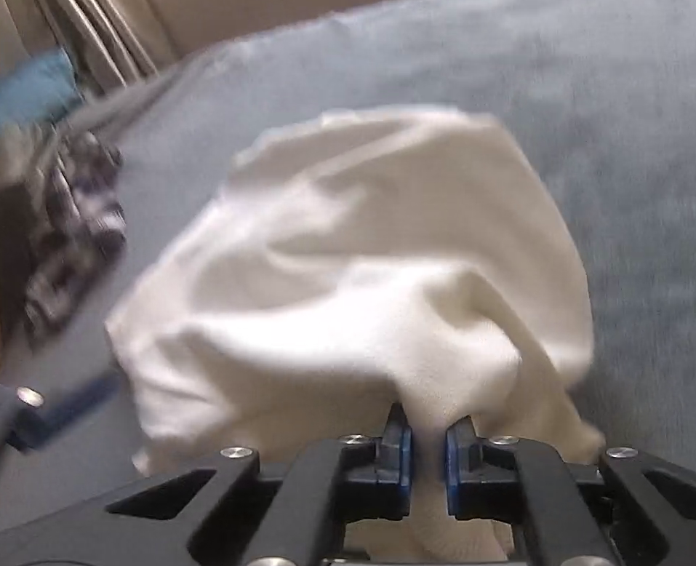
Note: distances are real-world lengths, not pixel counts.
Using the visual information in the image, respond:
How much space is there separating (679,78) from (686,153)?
9.9cm

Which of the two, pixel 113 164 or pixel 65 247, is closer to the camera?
pixel 65 247

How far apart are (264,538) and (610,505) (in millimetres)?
53

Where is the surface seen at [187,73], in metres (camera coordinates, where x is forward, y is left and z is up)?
(0.755, 0.251, 0.311)

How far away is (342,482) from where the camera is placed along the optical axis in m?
0.087

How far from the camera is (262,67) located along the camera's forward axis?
25.40 inches

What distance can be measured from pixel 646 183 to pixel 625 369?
0.446 feet

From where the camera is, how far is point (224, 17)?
4.599ft

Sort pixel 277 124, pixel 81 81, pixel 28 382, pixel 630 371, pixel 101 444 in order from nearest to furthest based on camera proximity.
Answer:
pixel 630 371
pixel 101 444
pixel 28 382
pixel 277 124
pixel 81 81

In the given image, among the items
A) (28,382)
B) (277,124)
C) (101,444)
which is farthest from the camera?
(277,124)

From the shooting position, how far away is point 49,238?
0.530 m

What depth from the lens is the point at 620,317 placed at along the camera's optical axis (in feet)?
0.824

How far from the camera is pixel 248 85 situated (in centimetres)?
62.4

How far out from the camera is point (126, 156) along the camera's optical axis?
64.4 centimetres

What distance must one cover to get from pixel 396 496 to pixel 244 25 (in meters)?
1.553

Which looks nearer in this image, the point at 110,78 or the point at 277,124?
the point at 277,124

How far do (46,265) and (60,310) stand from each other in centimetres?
7.7

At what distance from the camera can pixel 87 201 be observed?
0.560m

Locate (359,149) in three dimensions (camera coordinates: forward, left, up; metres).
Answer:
(0.261, -0.005, 0.065)

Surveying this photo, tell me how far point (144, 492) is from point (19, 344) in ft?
1.685

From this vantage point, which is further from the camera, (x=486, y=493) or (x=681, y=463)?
(x=681, y=463)

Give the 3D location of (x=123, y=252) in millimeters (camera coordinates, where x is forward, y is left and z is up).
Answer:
(494, 219, 28)

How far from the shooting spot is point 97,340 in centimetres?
42.2
